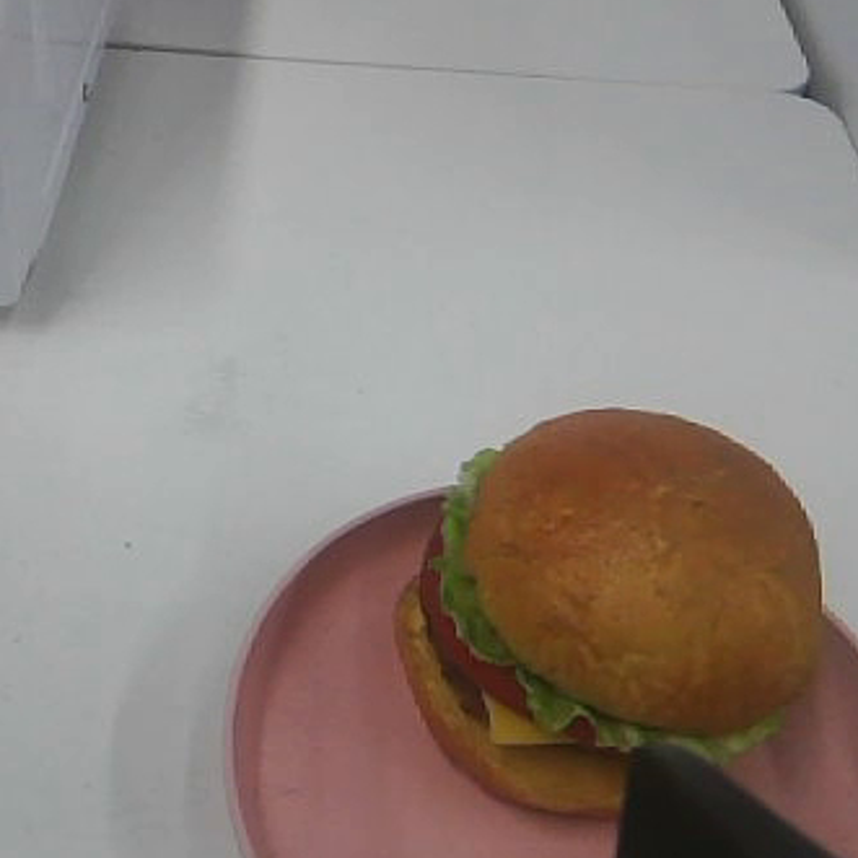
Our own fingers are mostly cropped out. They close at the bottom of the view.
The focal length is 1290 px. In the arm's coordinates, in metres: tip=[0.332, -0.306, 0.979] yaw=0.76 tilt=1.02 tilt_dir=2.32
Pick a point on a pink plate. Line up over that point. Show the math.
Pink plate: at (346, 825)
Where the gripper would land: below the picture
Error right in the picture ≈ 0.031 m
Error up in the picture ≈ 0.105 m
Picture right, in the arm's axes = (cos(yaw), sin(yaw)) = (cos(0.76), sin(0.76)) = (0.725, 0.689)
Picture up, in the arm's axes = (-sin(yaw), cos(yaw)) = (-0.689, 0.725)
Move = error right × picture right + error up × picture up = 0.031 × (0.725, 0.689) + 0.105 × (-0.689, 0.725) = (-0.050, 0.097) m
Target = tip + move = (0.332, -0.306) + (-0.050, 0.097) = (0.282, -0.209) m
Distance to move = √((-0.050)² + 0.097²) = 0.109 m
Already lined up (within 0.02 m)? 0.109 ≥ 0.02, so no
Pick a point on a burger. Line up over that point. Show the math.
Burger: at (618, 602)
Where the gripper would land: below the picture
Error right in the picture ≈ 0.098 m
Error up in the picture ≈ 0.133 m
Picture right, in the arm's axes = (cos(yaw), sin(yaw)) = (cos(0.76), sin(0.76)) = (0.725, 0.689)
Picture up, in the arm's axes = (-sin(yaw), cos(yaw)) = (-0.689, 0.725)
Move = error right × picture right + error up × picture up = 0.098 × (0.725, 0.689) + 0.133 × (-0.689, 0.725) = (-0.021, 0.164) m
Target = tip + move = (0.332, -0.306) + (-0.021, 0.164) = (0.311, -0.142) m
Distance to move = √((-0.021)² + 0.164²) = 0.165 m
Already lined up (within 0.02 m)? 0.165 ≥ 0.02, so no
